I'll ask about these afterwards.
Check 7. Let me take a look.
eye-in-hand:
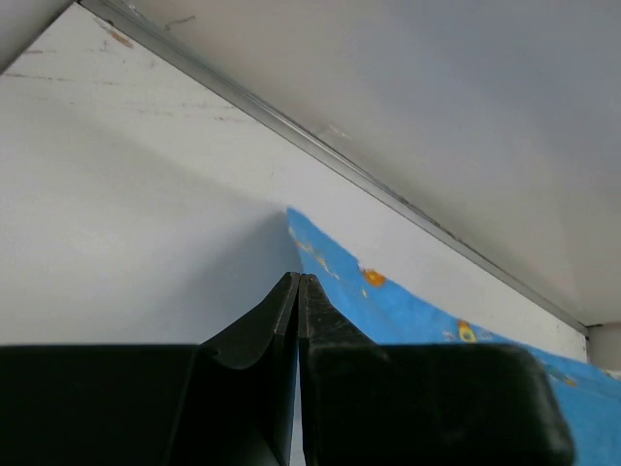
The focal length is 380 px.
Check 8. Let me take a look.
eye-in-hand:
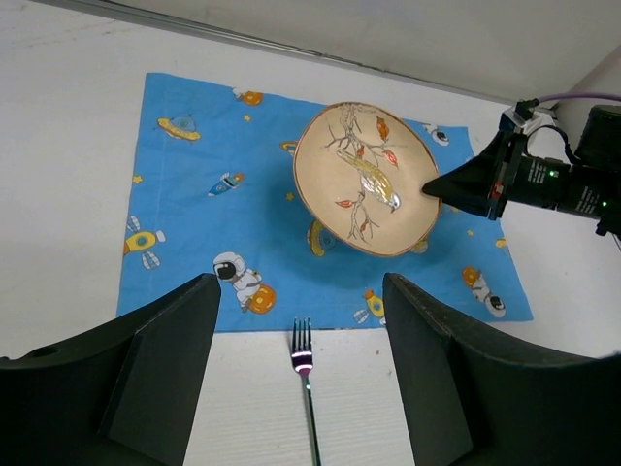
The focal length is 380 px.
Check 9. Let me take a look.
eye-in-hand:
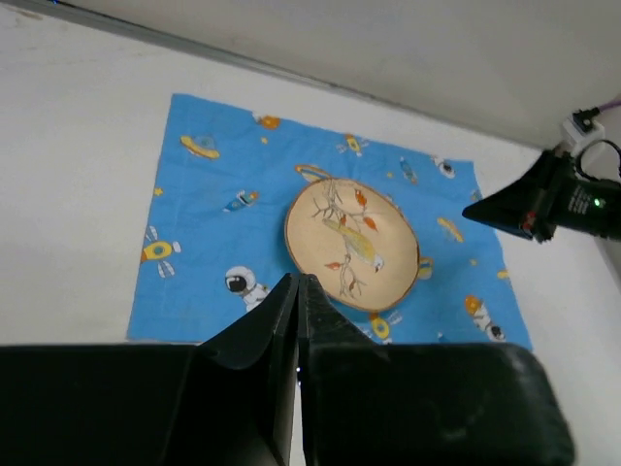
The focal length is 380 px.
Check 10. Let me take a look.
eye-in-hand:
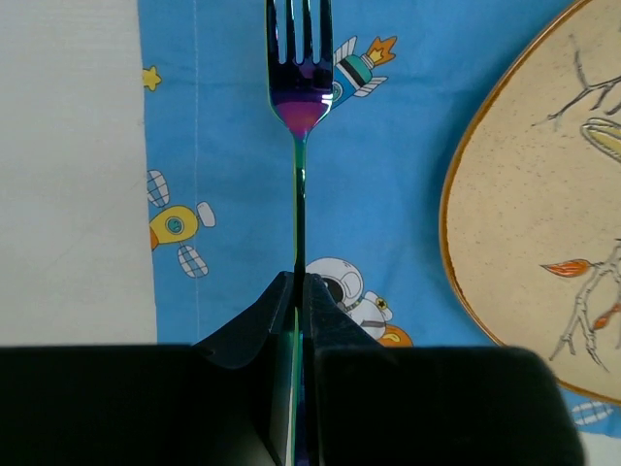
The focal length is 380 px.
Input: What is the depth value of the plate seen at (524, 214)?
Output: Roughly 183 mm from the viewpoint.
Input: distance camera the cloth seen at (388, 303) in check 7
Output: Close to 525 mm.
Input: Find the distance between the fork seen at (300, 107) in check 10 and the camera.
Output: Maybe 134 mm.
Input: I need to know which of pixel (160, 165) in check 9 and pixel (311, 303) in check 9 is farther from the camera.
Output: Pixel (160, 165) in check 9, I'd say.
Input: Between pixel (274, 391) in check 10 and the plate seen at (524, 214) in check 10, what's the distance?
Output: The distance is about 159 mm.
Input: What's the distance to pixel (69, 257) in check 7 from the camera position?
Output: About 357 mm from the camera.
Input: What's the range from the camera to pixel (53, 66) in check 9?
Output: Estimated at 495 mm.
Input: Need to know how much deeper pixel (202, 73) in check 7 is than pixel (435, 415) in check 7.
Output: Pixel (202, 73) in check 7 sits 474 mm further back.
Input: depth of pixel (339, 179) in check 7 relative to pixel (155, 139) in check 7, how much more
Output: 139 mm farther.
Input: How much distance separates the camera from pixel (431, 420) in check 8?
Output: Pixel (431, 420) in check 8 sits about 90 mm away.
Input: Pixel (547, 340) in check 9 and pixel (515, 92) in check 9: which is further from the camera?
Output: Pixel (515, 92) in check 9 is deeper.
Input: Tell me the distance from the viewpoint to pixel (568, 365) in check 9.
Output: Pixel (568, 365) in check 9 sits about 578 mm away.
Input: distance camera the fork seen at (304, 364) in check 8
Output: Approximately 409 mm.
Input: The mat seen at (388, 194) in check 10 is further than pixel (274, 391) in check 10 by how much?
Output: Depth difference is 122 mm.
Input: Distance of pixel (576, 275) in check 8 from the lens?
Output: Maybe 638 mm.
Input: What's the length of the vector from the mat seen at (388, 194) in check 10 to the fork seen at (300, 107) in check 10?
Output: Just about 83 mm.
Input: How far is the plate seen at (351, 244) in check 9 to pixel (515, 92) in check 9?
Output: About 541 mm apart.
